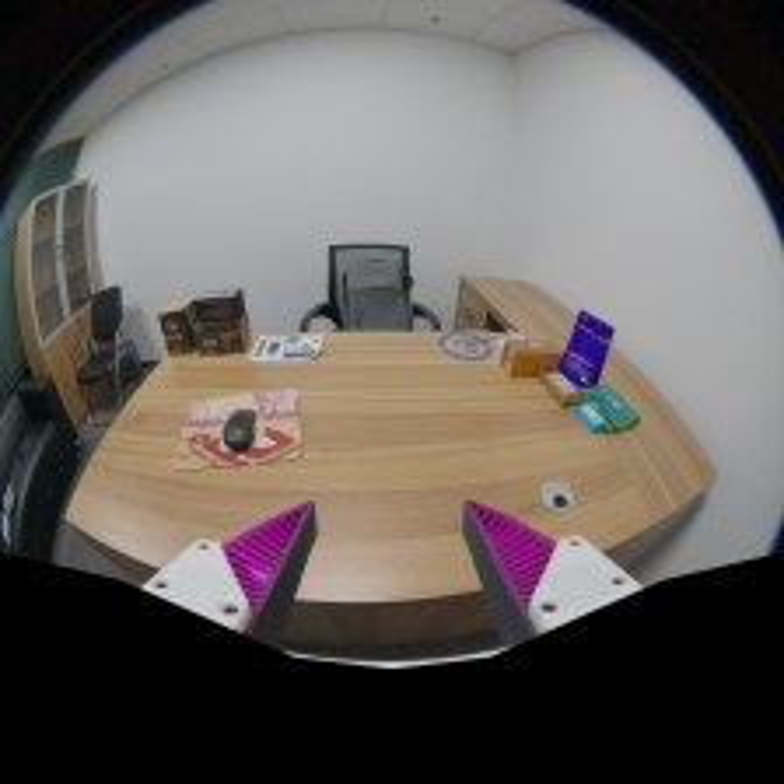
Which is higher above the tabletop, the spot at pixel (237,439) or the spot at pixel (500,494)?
the spot at pixel (237,439)
